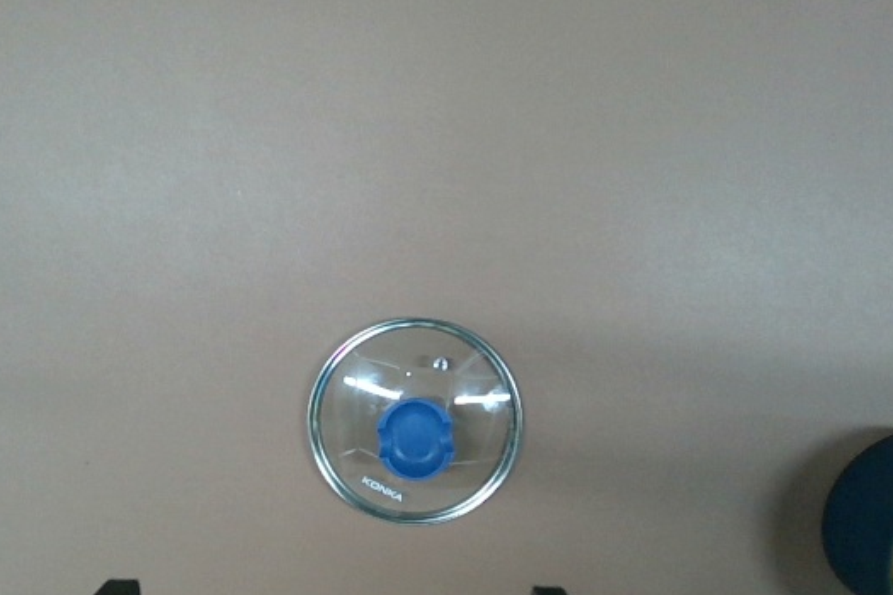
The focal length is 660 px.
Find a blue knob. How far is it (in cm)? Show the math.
Pixel: (415, 425)
Opposite edges: (412, 398), (419, 479)
Size in pixels = sqrt((419 - 412)^2 + (479 - 398)^2) = 81 px
Actual size ≈ 6.0 cm
Distance from the camera = focal length * actual size / size in pixels = 660 * 6.0 / 81 = 48.9 cm
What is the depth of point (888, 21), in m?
0.488
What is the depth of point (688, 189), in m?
0.509
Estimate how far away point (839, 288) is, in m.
0.518
